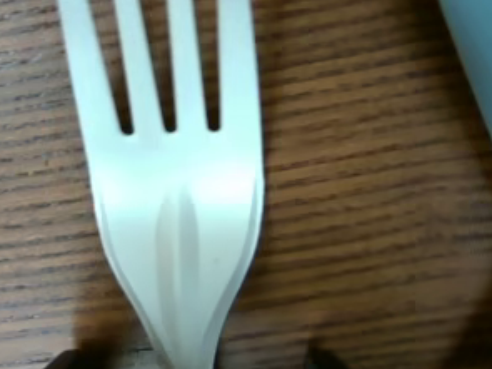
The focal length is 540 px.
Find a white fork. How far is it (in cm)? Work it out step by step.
Location: (177, 181)
Endpoints: (94, 198), (262, 172)
Apparent span = √((262 - 94)² + (198 - 172)²) = 170 px
Real span ≈ 2.7 cm
Distance from the camera = focal length · real span / apparent span = 540 · 2.7 / 170 = 8.6 cm
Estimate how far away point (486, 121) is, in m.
0.079
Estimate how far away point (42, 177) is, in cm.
9.0
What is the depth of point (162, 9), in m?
0.079
